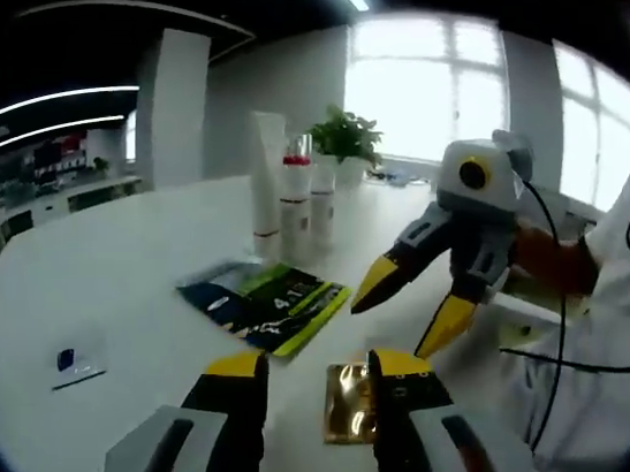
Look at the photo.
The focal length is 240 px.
- lens-to-spot at pixel (386, 375) distance: 8.1 centimetres.
- the spot at pixel (179, 343) depth value: 15.5 centimetres.
- depth at the spot at pixel (369, 109): 225.9 centimetres.
- the spot at pixel (290, 403) depth estimate: 11.9 centimetres.
- direct distance the spot at pixel (386, 375)–the spot at pixel (126, 104): 573.0 centimetres.
- the spot at pixel (281, 190) ↔ the spot at pixel (283, 423) distance: 23.7 centimetres.
